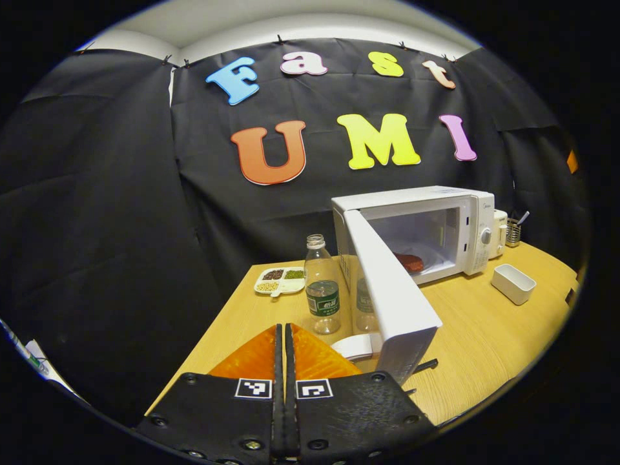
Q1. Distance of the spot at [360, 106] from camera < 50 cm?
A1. No

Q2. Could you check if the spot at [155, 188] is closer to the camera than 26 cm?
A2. No

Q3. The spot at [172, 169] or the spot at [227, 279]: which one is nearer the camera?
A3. The spot at [172, 169]

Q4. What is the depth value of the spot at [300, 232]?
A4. 80.5 cm

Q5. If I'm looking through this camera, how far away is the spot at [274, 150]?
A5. 74.4 cm

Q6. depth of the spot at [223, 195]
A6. 74.6 cm

